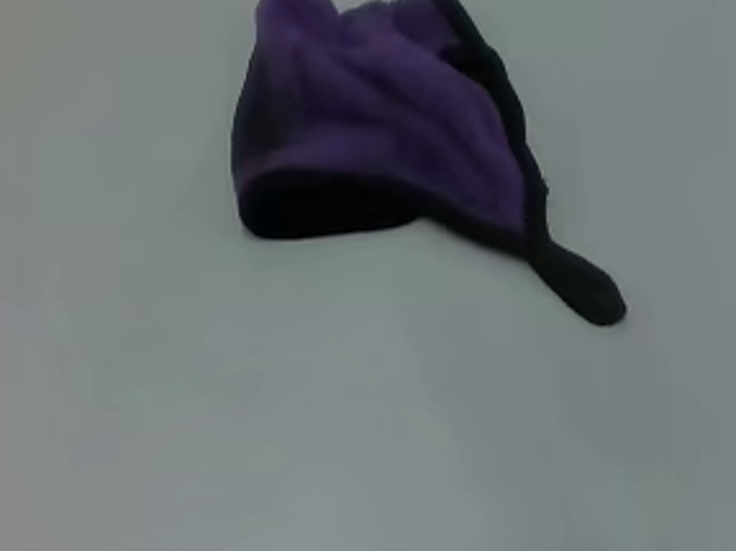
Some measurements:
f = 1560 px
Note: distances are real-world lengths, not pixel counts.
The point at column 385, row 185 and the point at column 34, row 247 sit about 0.129m from each other.
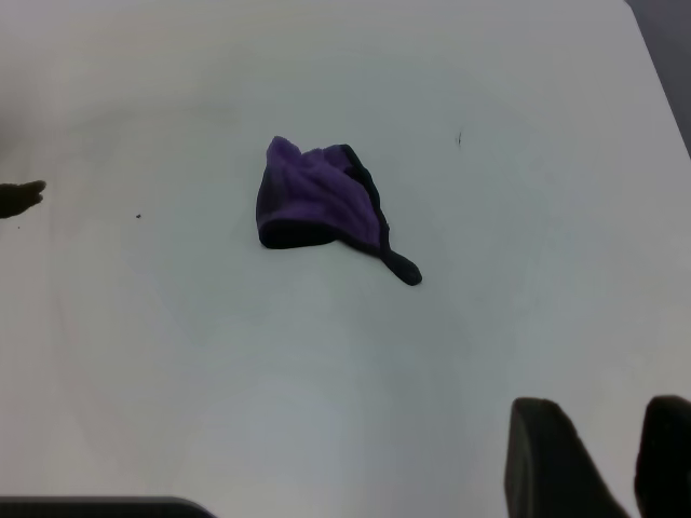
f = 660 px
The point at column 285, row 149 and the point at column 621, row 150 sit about 0.319m from each other.
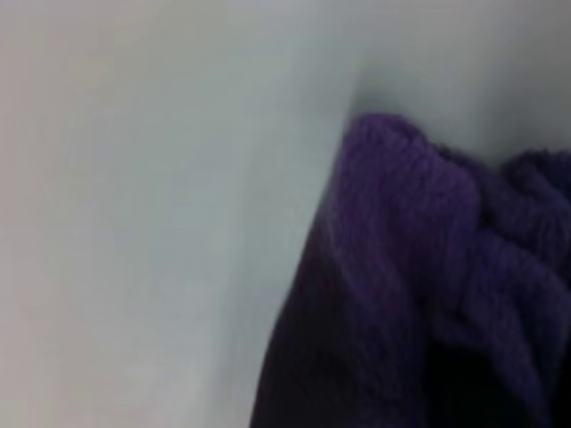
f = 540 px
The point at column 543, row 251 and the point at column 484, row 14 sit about 0.050m from each other.
